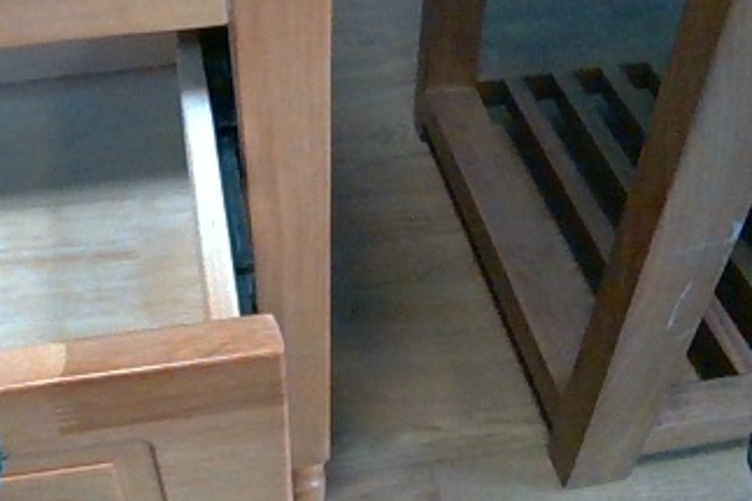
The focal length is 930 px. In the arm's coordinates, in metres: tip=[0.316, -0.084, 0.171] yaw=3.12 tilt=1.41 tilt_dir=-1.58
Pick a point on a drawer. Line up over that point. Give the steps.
Drawer: at (117, 434)
Going straight down, the gripper lands: below the image
Gap right in the image ≈ -0.058 m
Gap up in the image ≈ 0.091 m
Image right, in the arm's axes = (cos(yaw), sin(yaw)) = (cos(3.12), sin(3.12)) = (-1.000, 0.022)
Image up, in the arm's axes = (-sin(yaw), cos(yaw)) = (-0.022, -1.000)
Move = gap right · image right + gap up · image up = -0.058 · (-1.000, 0.022) + 0.091 · (-0.022, -1.000) = (0.056, -0.092) m
Target = tip + move = (0.316, -0.084) + (0.056, -0.092) = (0.372, -0.176) m
Length of the move = √(0.056² + (-0.092)²) = 0.108 m
Already lined up (within 0.02 m)? 0.108 ≥ 0.02, so no
